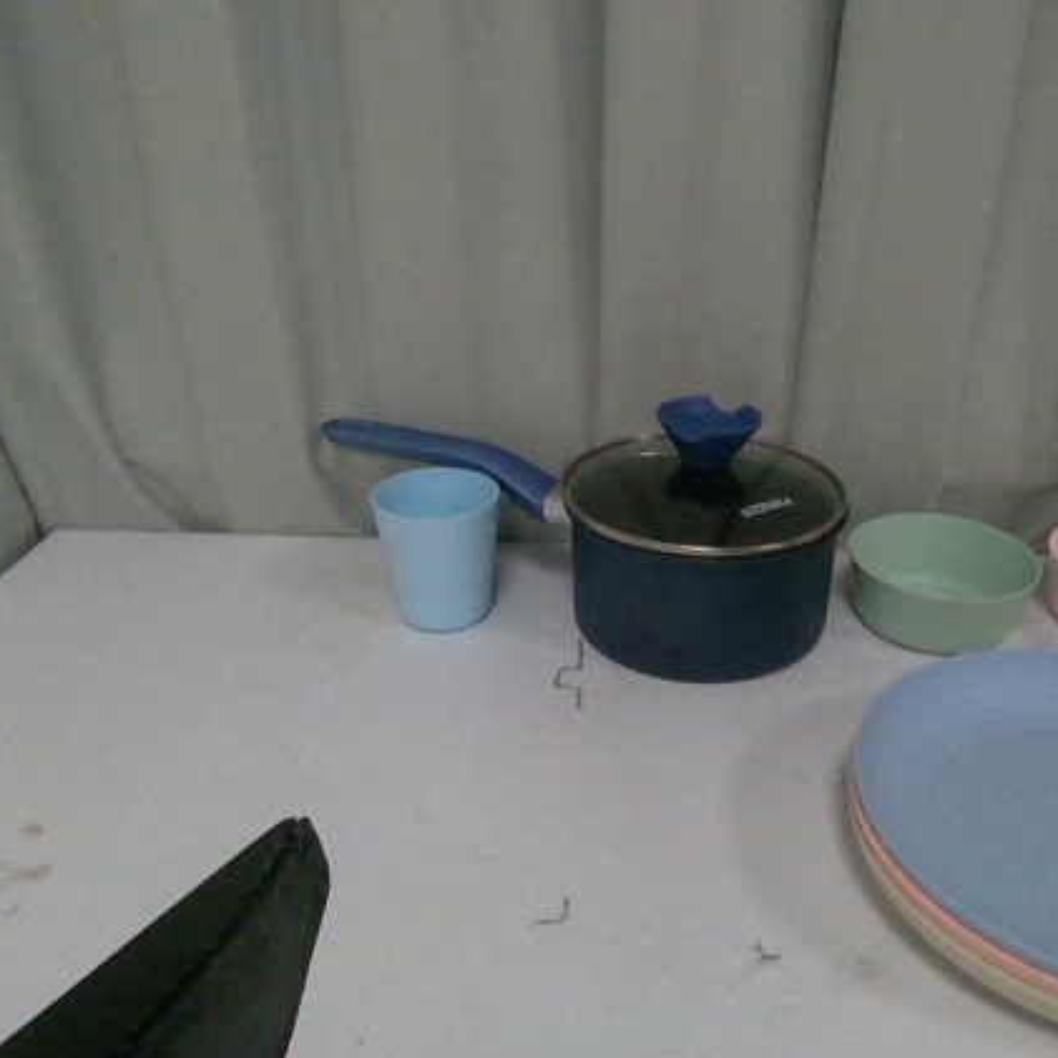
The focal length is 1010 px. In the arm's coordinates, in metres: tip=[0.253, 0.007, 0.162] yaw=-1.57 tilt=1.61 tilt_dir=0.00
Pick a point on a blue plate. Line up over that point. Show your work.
Blue plate: at (1019, 772)
Going straight down, the gripper lands: below the picture
Offset right in the picture ≈ 0.201 m
Offset up in the picture ≈ 0.327 m
Picture right, in the arm's axes = (cos(yaw), sin(yaw)) = (cos(-1.57), sin(-1.57)) = (0.001, -1.000)
Picture up, in the arm's axes = (-sin(yaw), cos(yaw)) = (1.000, 0.001)
Move = offset right * picture right + offset up * picture up = 0.201 * (0.001, -1.000) + 0.327 * (1.000, 0.001) = (0.327, -0.201) m
Goal = tip + move = (0.253, 0.007) + (0.327, -0.201) = (0.580, -0.194) m
Distance to move = sqrt(0.327^2 + (-0.201)^2) = 0.384 m
Lined up before moving (within 0.02 m)? 0.384 >= 0.02, so no
